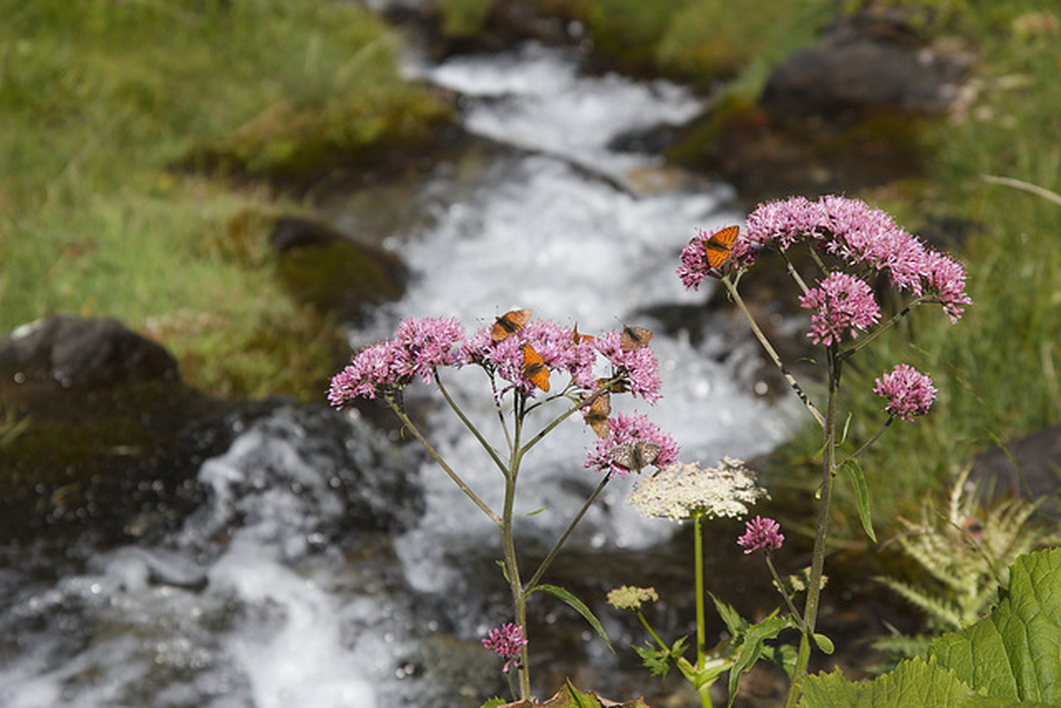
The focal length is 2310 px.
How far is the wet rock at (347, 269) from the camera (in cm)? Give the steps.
Endpoints: (269, 237), (402, 294)
Real span ≈ 21.9 cm
Span in pixels = √((402 - 269)² + (294 - 237)²) = 145 px
Depth = focal length × real span / span in pixels = 2310 × 21.9 / 145 = 348.9 cm
